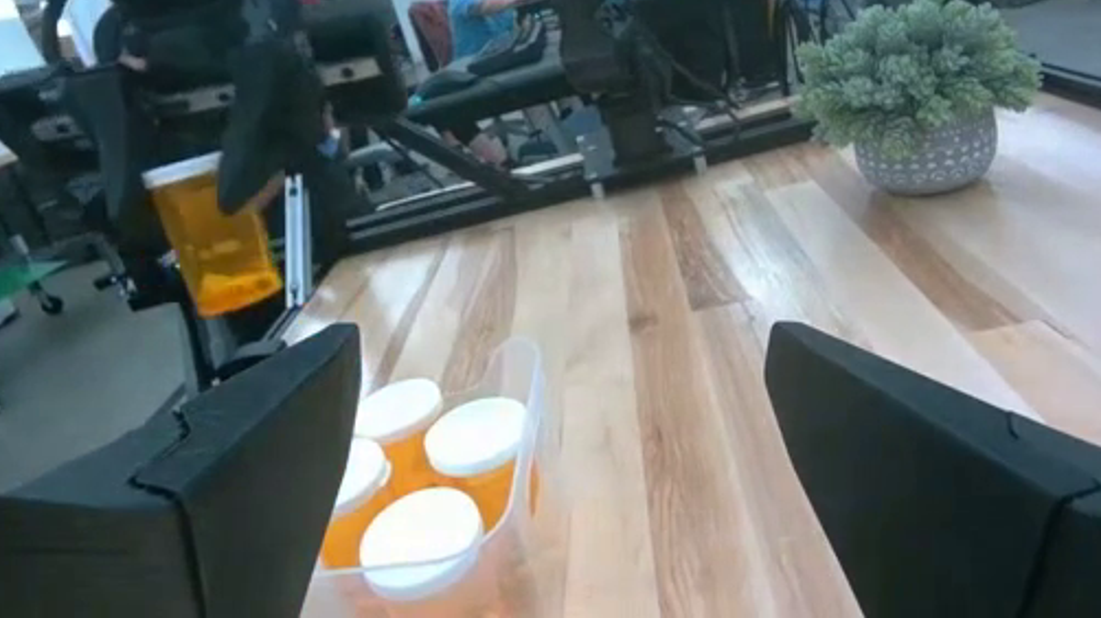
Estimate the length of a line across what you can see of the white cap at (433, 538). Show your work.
Real size ≈ 4.4 cm
Edge pixels: (365, 572), (479, 516)
Size in the image = √((479 - 365)² + (572 - 516)²) = 127 px
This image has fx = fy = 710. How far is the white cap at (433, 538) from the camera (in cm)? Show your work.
Depth = focal length · real size / size in the image = 710 · 4.4 / 127 = 24.6 cm
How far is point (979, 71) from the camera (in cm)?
45.0
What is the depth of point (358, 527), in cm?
29.1
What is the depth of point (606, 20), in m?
0.67
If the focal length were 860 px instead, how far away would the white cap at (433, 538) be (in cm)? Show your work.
Depth = focal length · real size / size in the image = 860 · 4.4 / 127 = 29.8 cm
